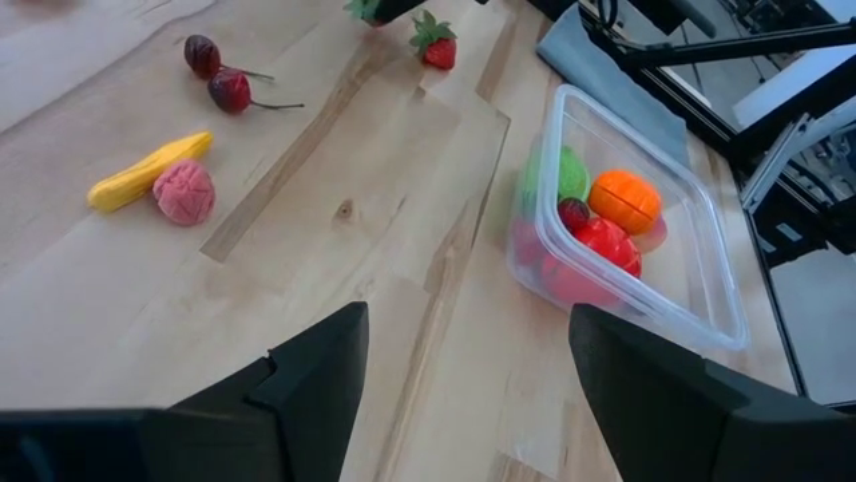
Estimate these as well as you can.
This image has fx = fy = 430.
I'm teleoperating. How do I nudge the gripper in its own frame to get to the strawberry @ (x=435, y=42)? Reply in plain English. Your fingertips get to the strawberry @ (x=435, y=42) if you move the hand 8 mm to the left, 92 mm up and 296 mm forward.
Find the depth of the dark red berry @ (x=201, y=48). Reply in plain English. Seen from the camera, the dark red berry @ (x=201, y=48) lies at a depth of 241 mm.
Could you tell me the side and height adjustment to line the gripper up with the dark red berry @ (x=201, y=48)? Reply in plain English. The horizontal and vertical correction to target the dark red berry @ (x=201, y=48) is 140 mm to the left and 77 mm up.
